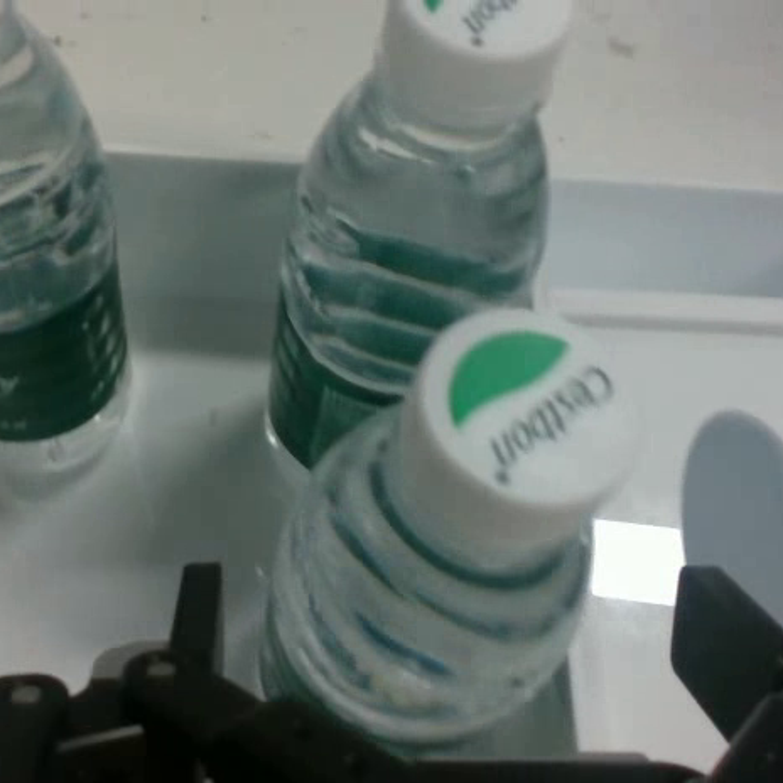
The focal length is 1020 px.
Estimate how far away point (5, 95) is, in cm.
20.4
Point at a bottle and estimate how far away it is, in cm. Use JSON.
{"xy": [429, 581], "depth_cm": 16.1}
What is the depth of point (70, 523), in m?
0.32
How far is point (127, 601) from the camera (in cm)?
30.9
